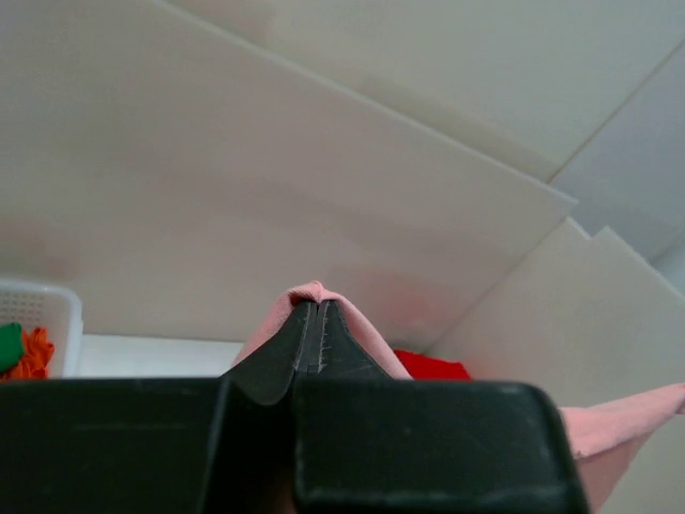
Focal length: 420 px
Compared with the orange t-shirt at (37, 351), is the spot at (247, 271) closer to the camera? (Y/N)
N

Is the spot at (20, 298) less than 160 cm from the camera? (Y/N)
Y

Compute the norm of the vector from the orange t-shirt at (37, 351) to the spot at (20, 298).
Roughly 8.9 cm in a straight line.

Straight-line distance, the spot at (558, 399) to the spot at (548, 147)?
Estimated: 51.4 cm.

Does the spot at (453, 148) sit beyond the 30 cm mark from the camera? (Y/N)
Y

From the camera, how far is the spot at (623, 236)?
About 108.8 cm from the camera.

The spot at (558, 399) — depth?
About 86.7 cm.

